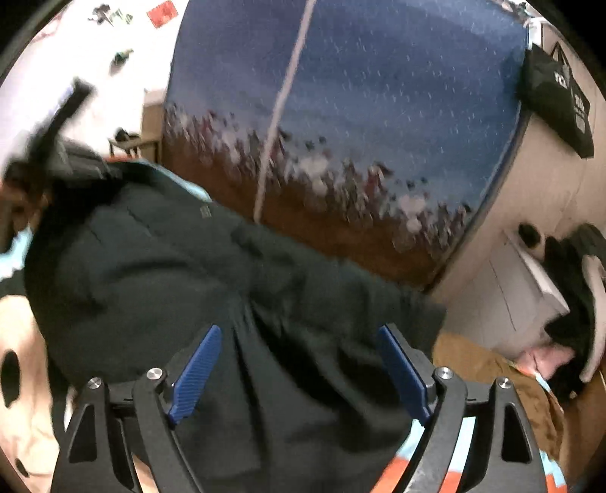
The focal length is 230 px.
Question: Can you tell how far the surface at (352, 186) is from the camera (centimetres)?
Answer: Roughly 76.5 cm.

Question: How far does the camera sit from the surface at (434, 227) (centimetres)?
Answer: Roughly 76.4 cm.

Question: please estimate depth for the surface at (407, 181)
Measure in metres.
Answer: Roughly 0.690 m.

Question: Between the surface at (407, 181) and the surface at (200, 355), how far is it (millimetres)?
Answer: Roughly 789 mm.

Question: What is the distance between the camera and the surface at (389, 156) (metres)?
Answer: Roughly 0.665 m.

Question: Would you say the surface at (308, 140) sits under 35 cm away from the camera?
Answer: No.

